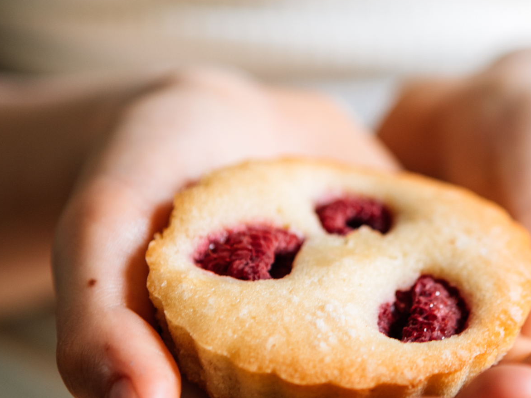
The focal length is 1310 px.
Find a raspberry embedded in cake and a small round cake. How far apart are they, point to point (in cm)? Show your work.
Raspberry embedded in cake: at (251, 253), depth ≈ 28.8 cm
Small round cake: at (337, 290), depth ≈ 27.6 cm
Gap across the image ≈ 2.0 cm
Depth gap = 28.8 - 27.6 = 1.2 cm
Total distance = sqrt(gap across the image^2 + depth gap^2) = sqrt(2.0^2 + 1.2^2) = 2.3 cm
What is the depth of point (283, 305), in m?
0.270
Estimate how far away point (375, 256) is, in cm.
28.8
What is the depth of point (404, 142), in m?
0.375
